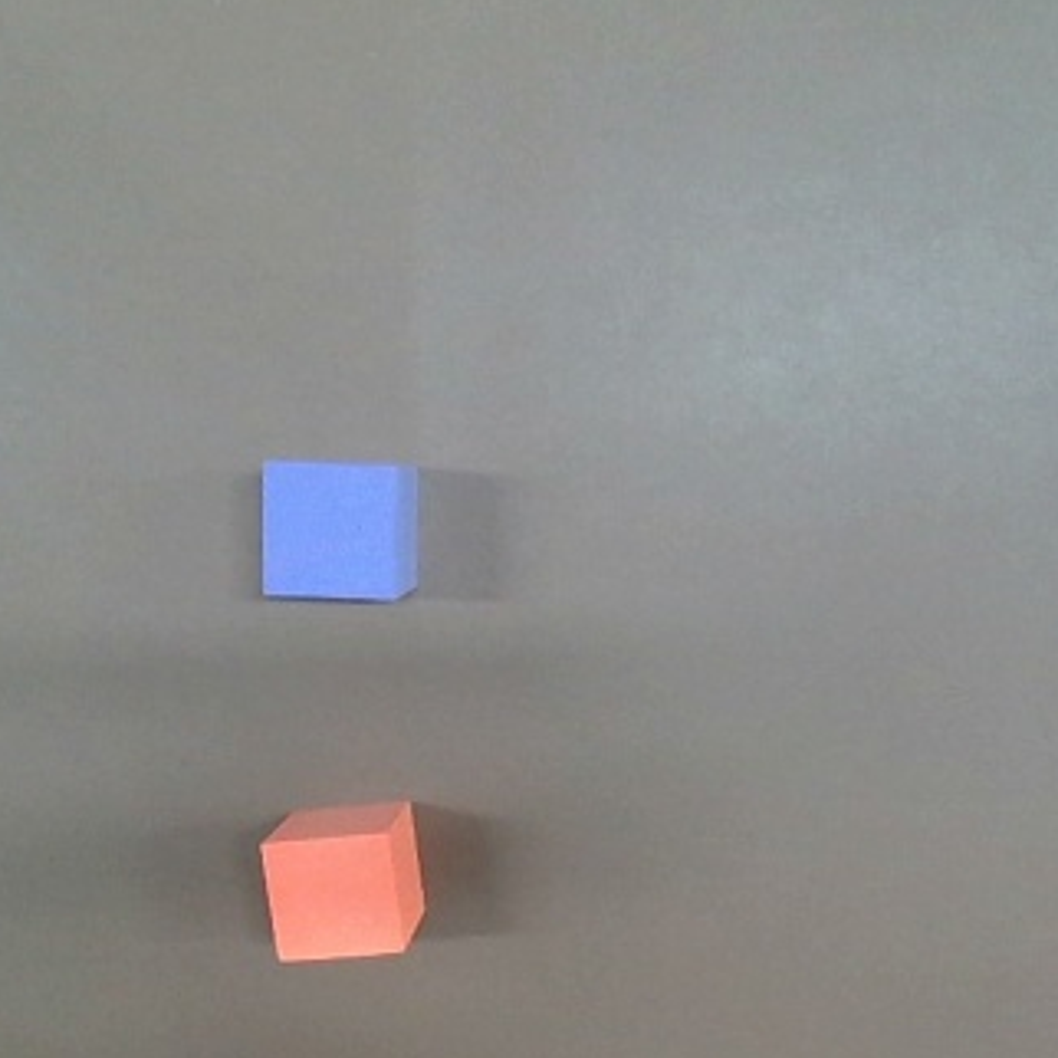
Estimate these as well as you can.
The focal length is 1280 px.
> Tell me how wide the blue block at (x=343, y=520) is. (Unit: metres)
0.068
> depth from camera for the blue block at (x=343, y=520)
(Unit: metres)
0.570
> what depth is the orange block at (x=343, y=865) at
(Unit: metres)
0.601
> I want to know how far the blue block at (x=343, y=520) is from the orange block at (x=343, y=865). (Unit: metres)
0.161
